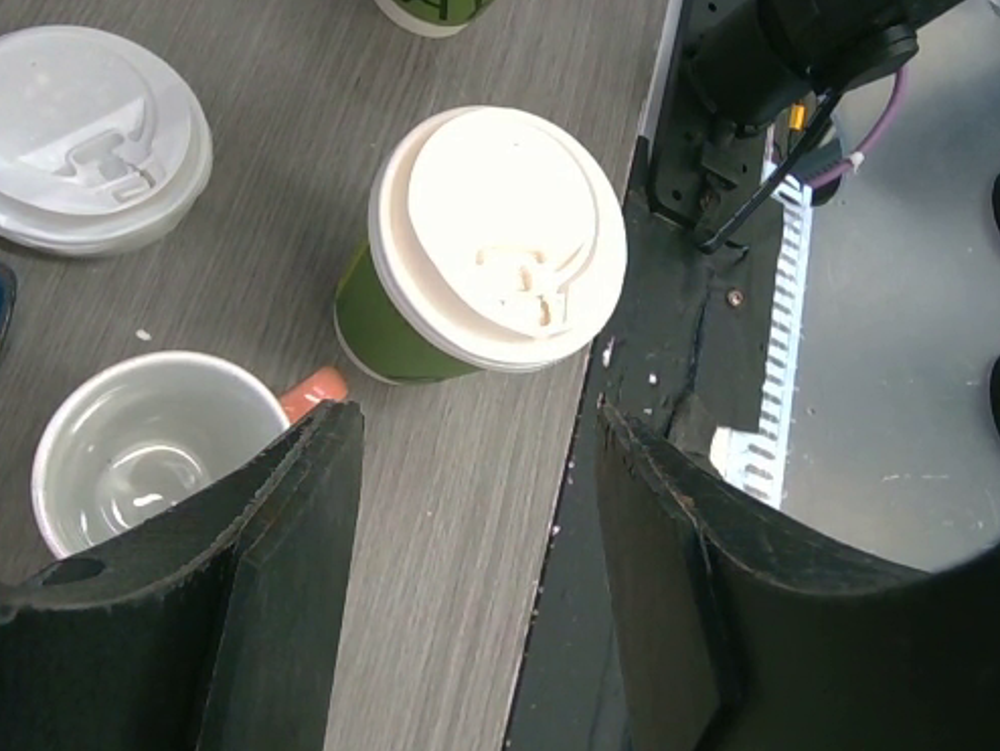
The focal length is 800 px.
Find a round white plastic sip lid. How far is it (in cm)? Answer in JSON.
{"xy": [75, 140], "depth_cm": 28.4}
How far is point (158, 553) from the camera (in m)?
0.079
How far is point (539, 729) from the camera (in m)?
0.331
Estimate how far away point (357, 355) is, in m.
0.329
